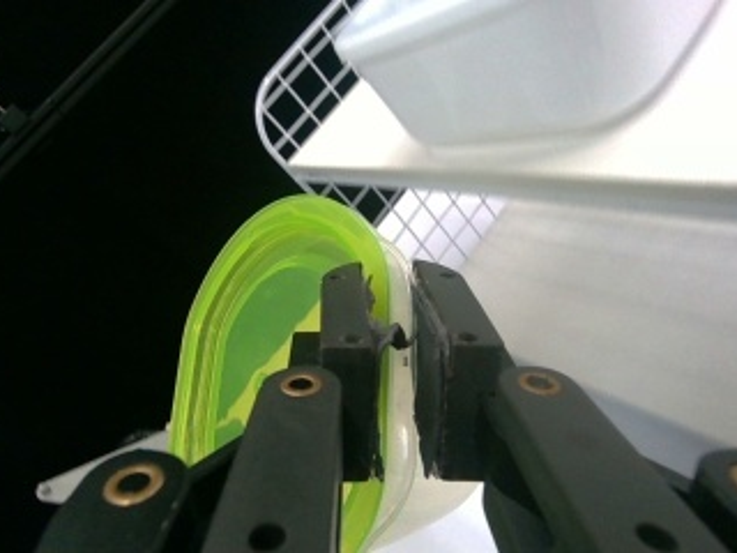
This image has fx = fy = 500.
Less than 20 centimeters between the lens and the spot at 378,111?
A: Yes B: No
B
From this vantage point, how far off is the spot at 365,360?
A: 13.4 centimeters B: 4.6 centimeters C: 22.8 centimeters D: 7.8 centimeters
D
How far is the spot at 42,35 from me, looking through this camera?
A: 193.8 centimeters B: 42.4 centimeters C: 90.7 centimeters D: 414.3 centimeters
C
Is it the spot at 90,328 or the spot at 512,250 that's farther from the camera?
A: the spot at 90,328 B: the spot at 512,250
A
Find the depth of the spot at 685,74.
A: 16.4 centimeters B: 77.9 centimeters C: 46.3 centimeters D: 27.5 centimeters
A
Guess how far the spot at 194,190 is from the lens.
A: 69.4 centimeters B: 181.5 centimeters C: 112.2 centimeters D: 42.9 centimeters
C
Not the pixel distance, the real one: how far is the spot at 194,190 from the spot at 378,111?
A: 165.2 centimeters B: 90.8 centimeters
B
